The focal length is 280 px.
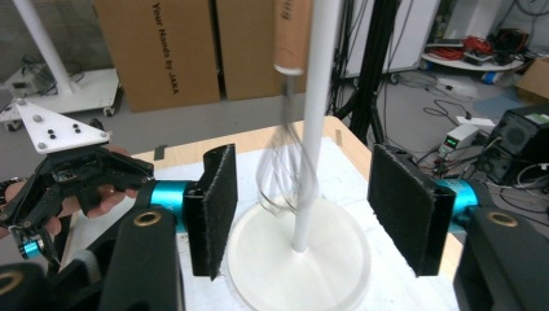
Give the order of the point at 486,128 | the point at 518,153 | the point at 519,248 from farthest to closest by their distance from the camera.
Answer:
1. the point at 486,128
2. the point at 518,153
3. the point at 519,248

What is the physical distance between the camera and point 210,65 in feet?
6.448

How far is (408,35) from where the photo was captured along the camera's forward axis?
220.6 cm

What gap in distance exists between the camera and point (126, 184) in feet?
1.126

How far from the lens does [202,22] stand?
5.870 feet

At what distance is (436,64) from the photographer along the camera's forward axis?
256.8cm

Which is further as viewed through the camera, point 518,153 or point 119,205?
point 518,153

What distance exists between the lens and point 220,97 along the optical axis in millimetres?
2186

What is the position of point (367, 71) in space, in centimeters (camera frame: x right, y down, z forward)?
(45.4, -40.7, 137.5)

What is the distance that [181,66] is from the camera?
75.34 inches

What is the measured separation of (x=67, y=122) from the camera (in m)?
0.304

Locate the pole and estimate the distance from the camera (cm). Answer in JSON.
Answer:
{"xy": [317, 97], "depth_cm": 23.9}

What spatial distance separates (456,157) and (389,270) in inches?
55.57

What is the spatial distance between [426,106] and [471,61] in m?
0.711

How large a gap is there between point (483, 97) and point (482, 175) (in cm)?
102.9

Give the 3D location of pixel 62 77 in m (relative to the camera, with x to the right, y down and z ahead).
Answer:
(-1.489, -0.549, 1.966)

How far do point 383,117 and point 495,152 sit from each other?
710mm

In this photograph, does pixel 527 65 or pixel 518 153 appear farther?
pixel 527 65
